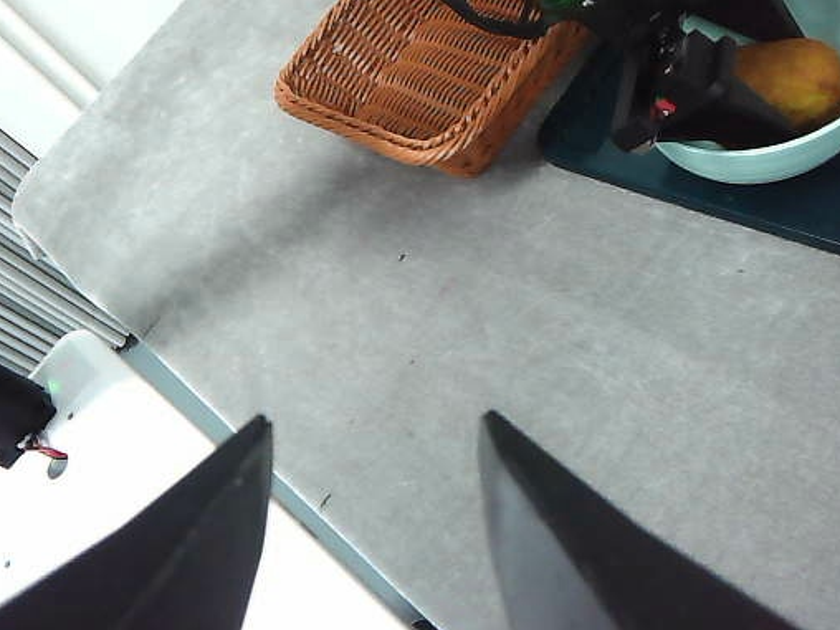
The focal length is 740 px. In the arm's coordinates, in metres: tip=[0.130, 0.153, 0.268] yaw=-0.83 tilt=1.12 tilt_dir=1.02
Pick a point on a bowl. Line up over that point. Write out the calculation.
Bowl: pixel (839, 12)
Going straight down, the gripper lands: below the picture
Error right in the picture ≈ 0.151 m
Error up in the picture ≈ 0.271 m
Picture right, in the arm's axes = (cos(yaw), sin(yaw)) = (cos(-0.83), sin(-0.83)) = (0.675, -0.738)
Picture up, in the arm's axes = (-sin(yaw), cos(yaw)) = (0.738, 0.675)
Move = error right × picture right + error up × picture up = 0.151 × (0.675, -0.738) + 0.271 × (0.738, 0.675) = (0.302, 0.071) m
New position = tip + move = (0.130, 0.153) + (0.302, 0.071) = (0.432, 0.224) m
Length of the move = √(0.302² + 0.071²) = 0.310 m
Lined up to begin with (within 0.02 m)? 0.310 ≥ 0.02, so no
